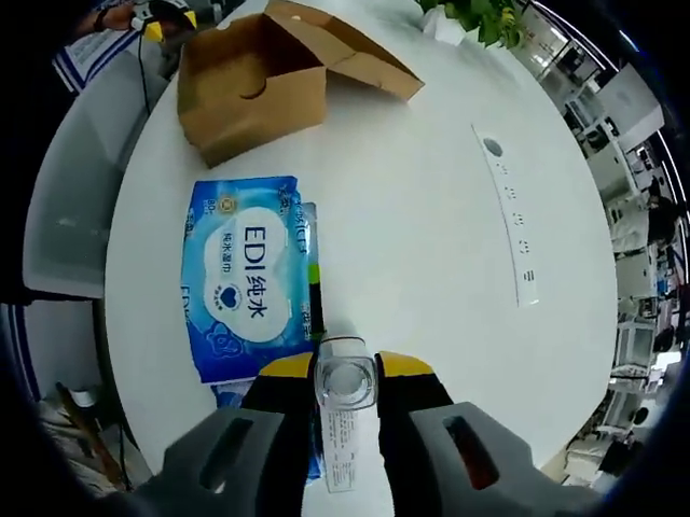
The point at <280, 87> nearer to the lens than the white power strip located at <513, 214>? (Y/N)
Y
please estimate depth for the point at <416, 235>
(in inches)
9.3 inches
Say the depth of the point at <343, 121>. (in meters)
0.259 meters
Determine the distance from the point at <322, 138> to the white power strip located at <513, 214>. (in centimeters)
28.4 centimeters
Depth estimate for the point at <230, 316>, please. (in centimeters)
16.1 centimeters
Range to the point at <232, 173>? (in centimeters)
22.8 centimeters
